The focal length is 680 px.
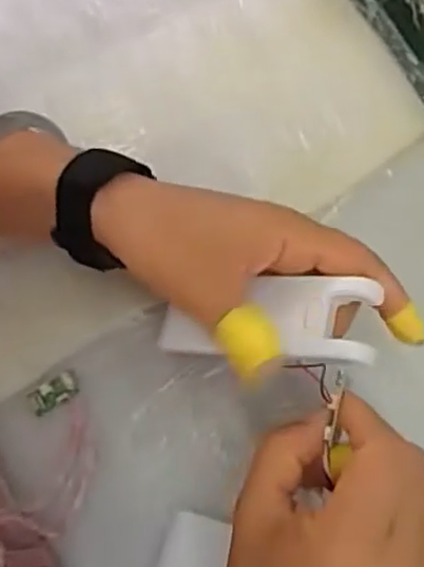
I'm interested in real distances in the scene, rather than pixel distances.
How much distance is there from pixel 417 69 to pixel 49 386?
304 mm

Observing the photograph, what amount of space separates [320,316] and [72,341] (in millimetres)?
170

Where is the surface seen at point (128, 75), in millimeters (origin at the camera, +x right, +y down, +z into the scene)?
(-54, -136, 452)

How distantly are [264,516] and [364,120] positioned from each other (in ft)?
0.837

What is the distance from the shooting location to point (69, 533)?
361 mm

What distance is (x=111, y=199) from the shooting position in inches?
11.95

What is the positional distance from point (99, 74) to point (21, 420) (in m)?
0.229

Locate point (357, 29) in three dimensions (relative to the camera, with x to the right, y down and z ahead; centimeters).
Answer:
(9.5, -16.5, 44.1)

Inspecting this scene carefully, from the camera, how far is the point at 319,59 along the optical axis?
1.412ft

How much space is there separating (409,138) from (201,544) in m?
0.266

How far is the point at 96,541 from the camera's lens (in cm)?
35.9

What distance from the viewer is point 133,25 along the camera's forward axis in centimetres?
45.8

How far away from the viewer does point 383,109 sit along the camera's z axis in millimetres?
421

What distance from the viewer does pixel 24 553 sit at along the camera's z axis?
327mm

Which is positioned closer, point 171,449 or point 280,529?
point 280,529

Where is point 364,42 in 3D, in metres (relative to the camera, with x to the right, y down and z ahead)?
(0.099, -0.155, 0.438)

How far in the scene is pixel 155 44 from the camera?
45.1 centimetres

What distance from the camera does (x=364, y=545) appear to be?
238mm

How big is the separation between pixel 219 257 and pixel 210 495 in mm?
145
